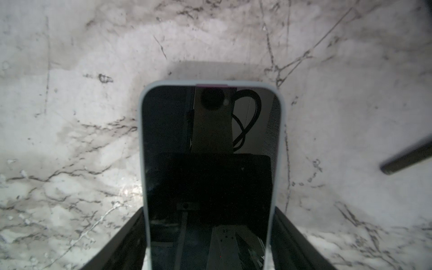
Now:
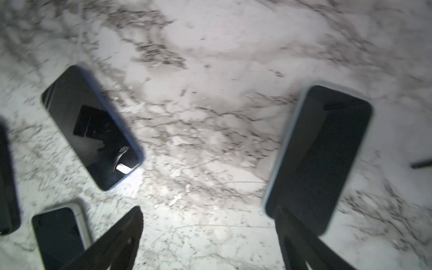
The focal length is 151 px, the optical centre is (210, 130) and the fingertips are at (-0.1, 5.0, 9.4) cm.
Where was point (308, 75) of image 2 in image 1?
[154, 61]
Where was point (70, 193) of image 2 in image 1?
out of view
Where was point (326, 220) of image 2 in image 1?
out of view
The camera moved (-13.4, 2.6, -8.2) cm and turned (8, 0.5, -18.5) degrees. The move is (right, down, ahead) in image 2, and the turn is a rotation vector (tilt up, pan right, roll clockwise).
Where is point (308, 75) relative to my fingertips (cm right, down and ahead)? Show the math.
Same point in image 1: (154, 61)
Lens distortion: small
Corrected for the turn = (154, 61) rotated by (-8, -0.5, 18.5) degrees = (176, 71)
Parallax in x = 176 − 308 = -132 px
Pixels from centre = 176 − 210 = -34 px
Depth = (focal length × move right − pixels from centre × move ahead) / parallax = (151 × (-13.4) − (-34) × (-8.2)) / (-132) = (-2023.4 − 278.8) / (-132) = -2302.2 / (-132) = 17.4 cm
Right of the camera ≈ 11.4 cm
Down from the camera ≈ -5.9 cm
From the fingertips = (right, down, depth) − fingertips = (11.4, -5.9, 17.4) − (-0.1, 5.0, 9.4) = (11.5, -10.9, 8.0) cm
Would the fingertips close on that exact spot? no
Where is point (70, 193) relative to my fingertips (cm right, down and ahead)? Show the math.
Same point in image 1: out of view, so can't triangulate
Depth ≈ 20.5 cm
Right of the camera ≈ -18.9 cm
Down from the camera ≈ 8.1 cm
From the fingertips = (right, down, depth) − fingertips = (-18.9, 8.1, 20.5) − (-0.1, 5.0, 9.4) = (-18.8, 3.1, 11.1) cm
Would the fingertips close on that exact spot? no
